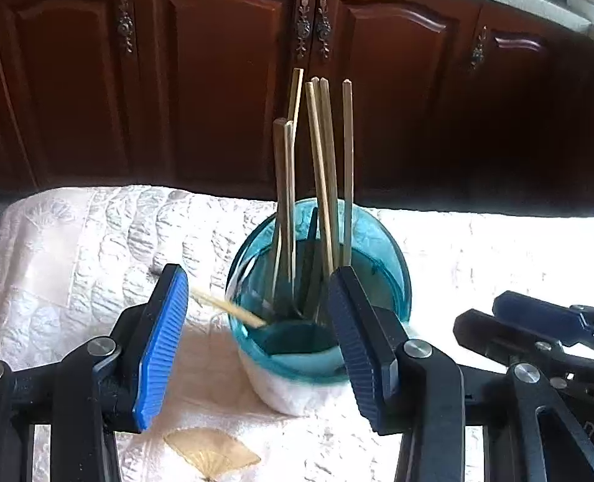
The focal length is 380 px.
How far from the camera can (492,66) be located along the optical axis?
82.2 centimetres

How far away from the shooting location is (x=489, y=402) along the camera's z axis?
0.243ft

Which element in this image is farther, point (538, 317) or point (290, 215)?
point (290, 215)

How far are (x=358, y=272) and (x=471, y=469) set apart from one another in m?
0.21

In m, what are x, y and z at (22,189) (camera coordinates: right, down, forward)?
(-0.866, -0.138, 0.982)

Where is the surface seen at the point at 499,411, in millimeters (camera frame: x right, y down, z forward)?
(47, 40, 73)

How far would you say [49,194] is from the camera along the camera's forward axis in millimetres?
357

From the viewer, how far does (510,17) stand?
2.354 feet

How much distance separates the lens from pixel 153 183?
102.6 cm

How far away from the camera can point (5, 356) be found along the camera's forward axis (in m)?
0.26

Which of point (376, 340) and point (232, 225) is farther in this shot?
point (232, 225)

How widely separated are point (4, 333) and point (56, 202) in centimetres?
15.2

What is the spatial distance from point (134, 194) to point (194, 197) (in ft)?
0.21

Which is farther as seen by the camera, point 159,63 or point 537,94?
point 537,94

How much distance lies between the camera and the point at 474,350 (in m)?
0.15

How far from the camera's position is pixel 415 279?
0.39 m

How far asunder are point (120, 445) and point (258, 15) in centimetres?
78.7
